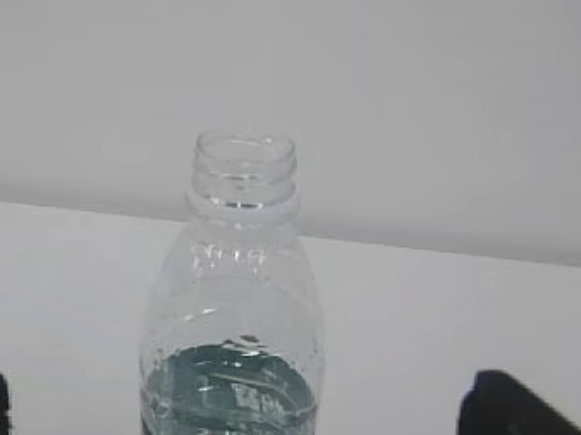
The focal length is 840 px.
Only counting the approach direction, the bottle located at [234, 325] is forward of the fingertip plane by 0.110 meters.
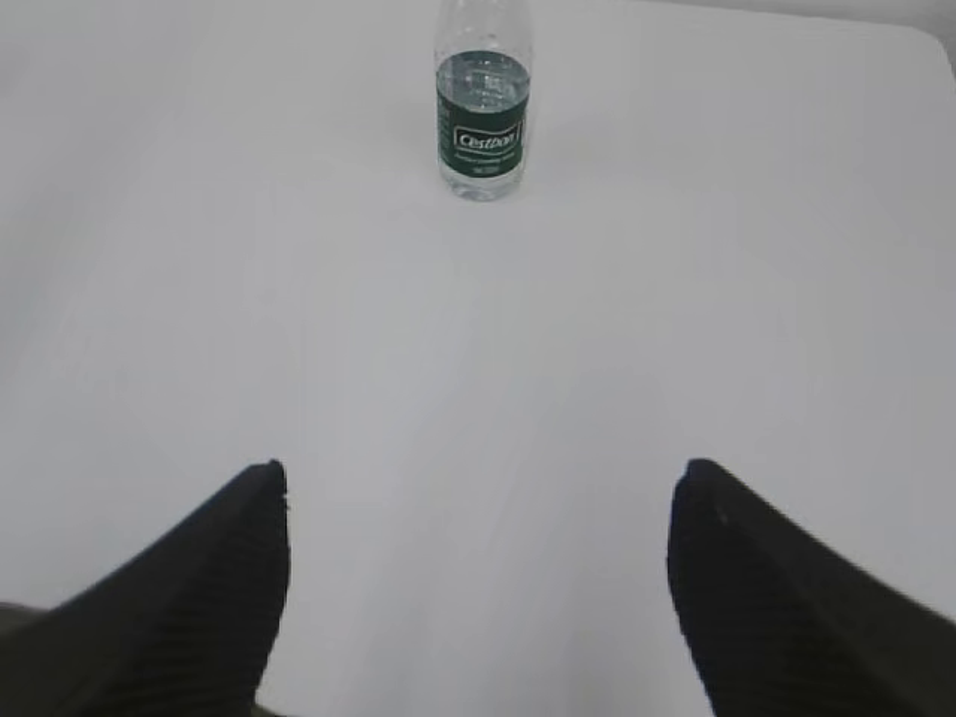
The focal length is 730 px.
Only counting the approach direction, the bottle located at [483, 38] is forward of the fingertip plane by 0.340 meters.
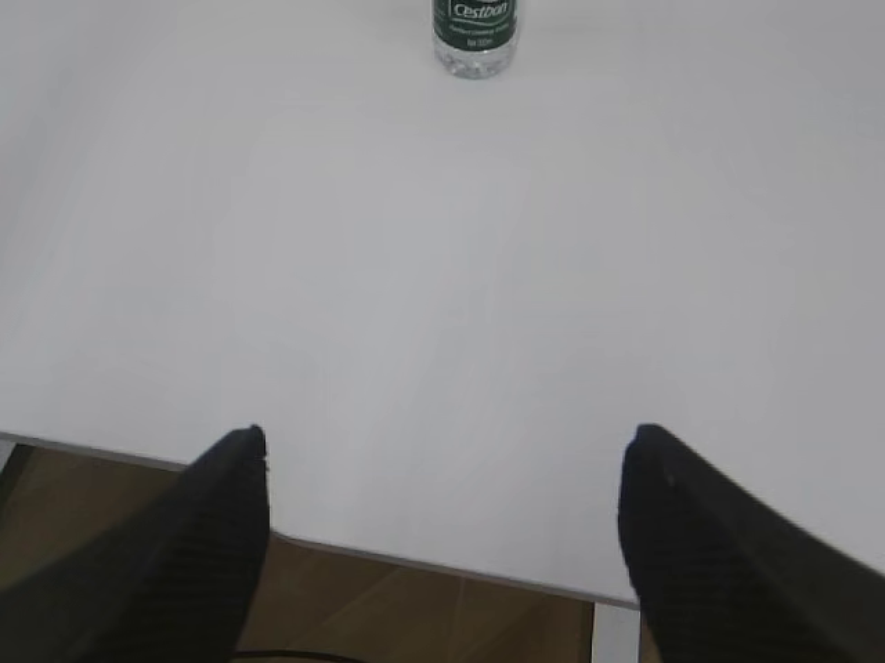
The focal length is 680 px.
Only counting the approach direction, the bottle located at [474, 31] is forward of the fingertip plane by 0.379 meters.
